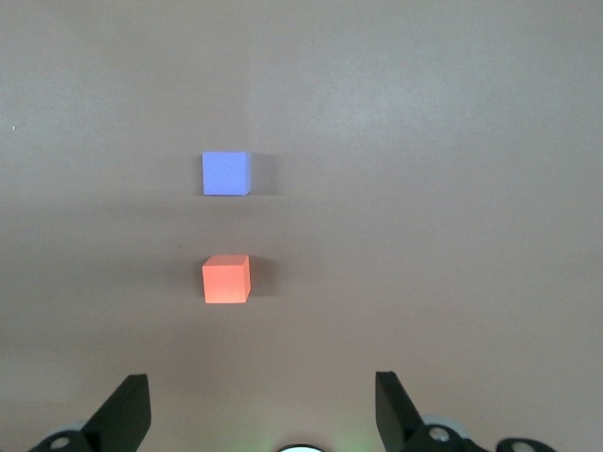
If the gripper ignored the item closer to the image's bottom edge, which of the blue block at [227, 169] or the orange block at [224, 272] would it pick?
Answer: The blue block.
Using top-left origin pixel coordinates, which of the orange block at [224, 272] or the blue block at [227, 169] has the minimum vertical coordinate?
Answer: The blue block.
